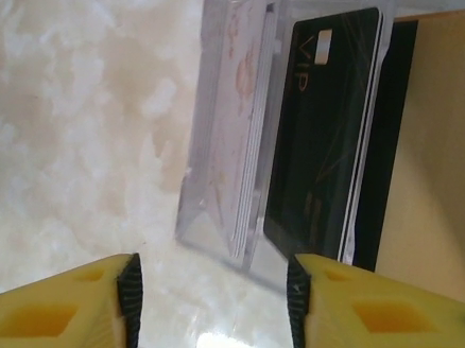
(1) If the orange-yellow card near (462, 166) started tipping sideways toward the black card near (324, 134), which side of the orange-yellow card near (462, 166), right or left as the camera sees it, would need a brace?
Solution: left
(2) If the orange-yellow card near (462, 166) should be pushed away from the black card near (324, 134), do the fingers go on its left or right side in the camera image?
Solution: left
